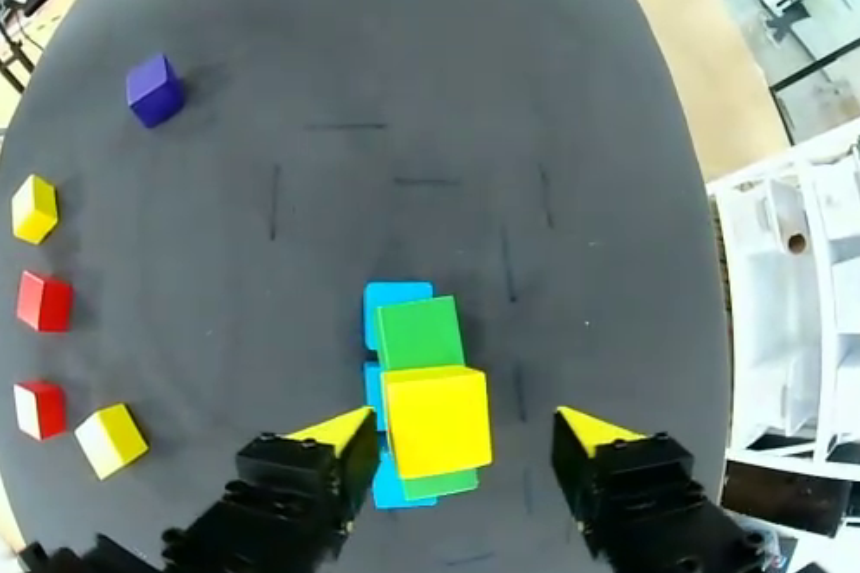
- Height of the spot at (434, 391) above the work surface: 8.8 centimetres
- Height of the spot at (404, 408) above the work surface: 8.8 centimetres
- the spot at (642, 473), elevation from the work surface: 13.4 centimetres
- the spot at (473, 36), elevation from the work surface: 0.0 centimetres
